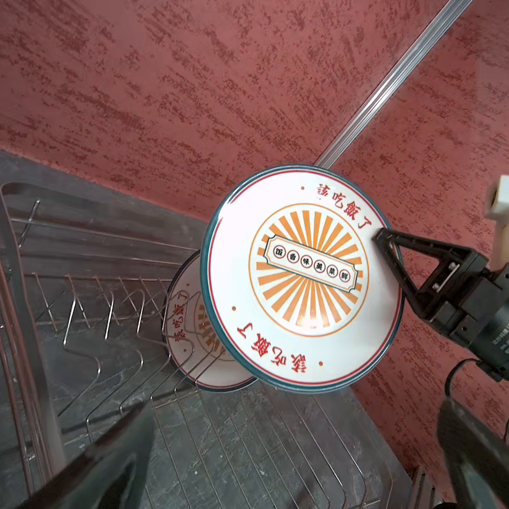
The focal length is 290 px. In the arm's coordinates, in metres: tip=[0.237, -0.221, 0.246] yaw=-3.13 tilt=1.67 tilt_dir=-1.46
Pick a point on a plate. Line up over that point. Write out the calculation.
Plate: pixel (300, 289)
Going straight down, the gripper lands: below the picture
Error right in the picture ≈ 0.023 m
Error up in the picture ≈ 0.149 m
Picture right, in the arm's axes = (cos(yaw), sin(yaw)) = (cos(-3.13), sin(-3.13)) = (-1.000, -0.012)
Picture up, in the arm's axes = (-sin(yaw), cos(yaw)) = (0.012, -1.000)
Move = error right * picture right + error up * picture up = 0.023 * (-1.000, -0.012) + 0.149 * (0.012, -1.000) = (-0.021, -0.149) m
Target = tip + move = (0.237, -0.221) + (-0.021, -0.149) = (0.216, -0.370) m
Distance to move = sqrt((-0.021)^2 + (-0.149)^2) = 0.150 m
Lined up before the move (within 0.02 m)? 0.150 >= 0.02, so no
